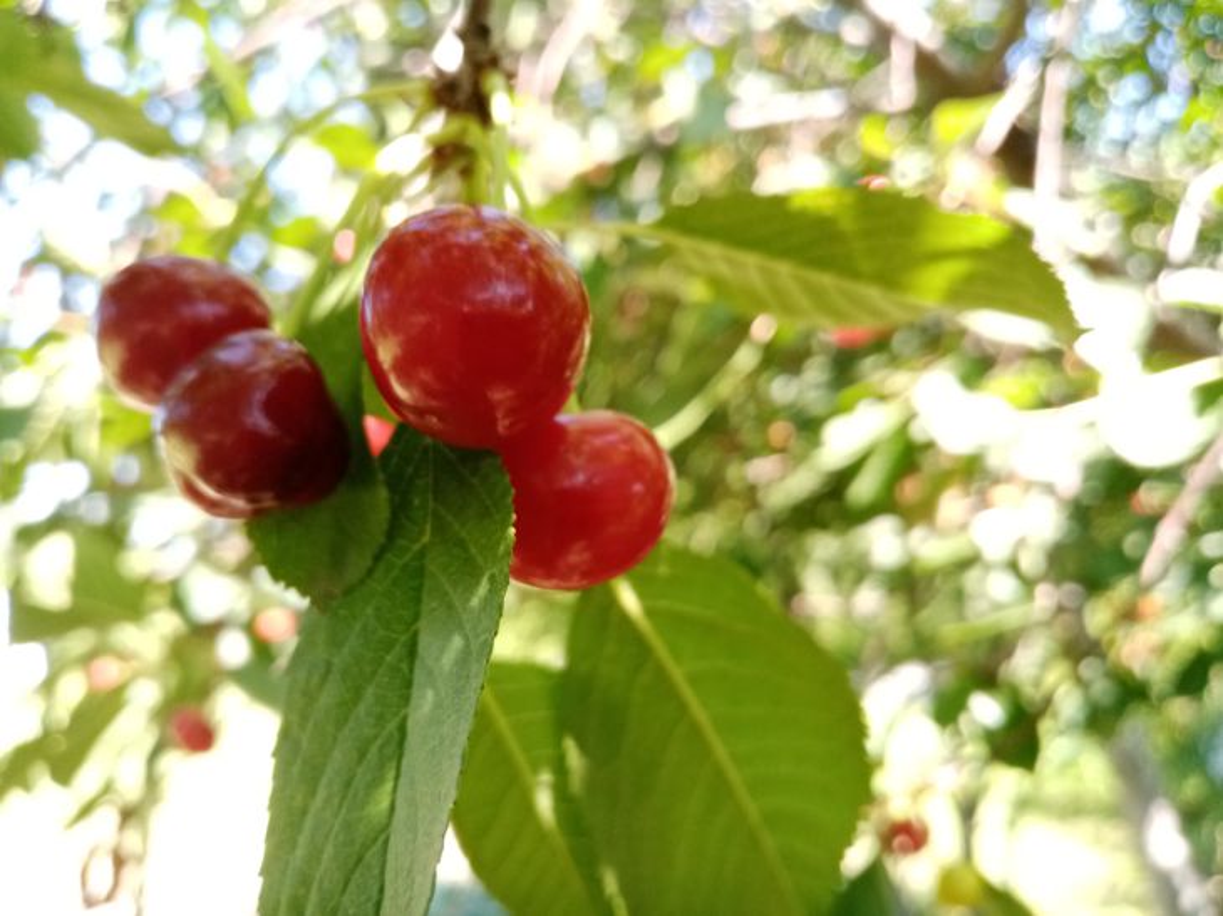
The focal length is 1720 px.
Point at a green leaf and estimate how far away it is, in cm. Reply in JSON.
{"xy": [856, 258], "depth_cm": 17.8}
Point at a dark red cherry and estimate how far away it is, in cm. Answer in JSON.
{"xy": [473, 325], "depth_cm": 14.3}
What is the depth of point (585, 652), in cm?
17.9
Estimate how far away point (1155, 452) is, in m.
0.234
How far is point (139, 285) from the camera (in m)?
0.174
